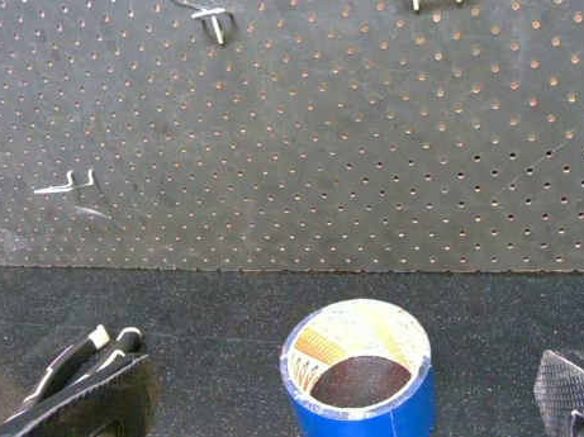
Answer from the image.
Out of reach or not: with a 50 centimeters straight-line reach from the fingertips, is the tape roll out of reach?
No
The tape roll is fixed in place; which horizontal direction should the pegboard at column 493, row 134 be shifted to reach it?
Left
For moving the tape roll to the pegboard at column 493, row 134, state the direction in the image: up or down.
Up
